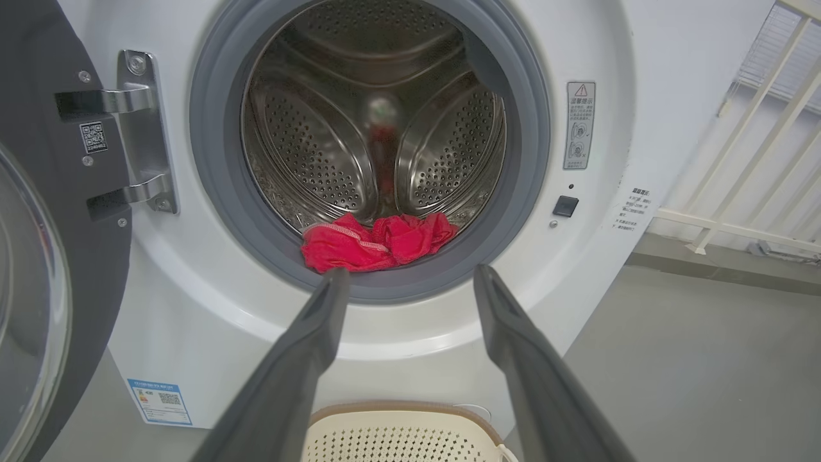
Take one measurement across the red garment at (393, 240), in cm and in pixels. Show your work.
True size ≈ 18.4 cm
Opposite edges: (304, 244), (450, 239)
Size in the image = √((450 − 304)² + (244 − 239)²) = 146 px
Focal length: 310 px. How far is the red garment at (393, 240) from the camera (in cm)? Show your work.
Distance from the camera = focal length × true size ÷ size in the image = 310 × 18.4 ÷ 146 = 39.1 cm
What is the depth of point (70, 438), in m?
0.417
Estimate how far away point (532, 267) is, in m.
0.363
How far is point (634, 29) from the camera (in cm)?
23.1
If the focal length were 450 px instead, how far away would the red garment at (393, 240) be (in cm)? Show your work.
Distance from the camera = focal length × true size ÷ size in the image = 450 × 18.4 ÷ 146 = 56.7 cm
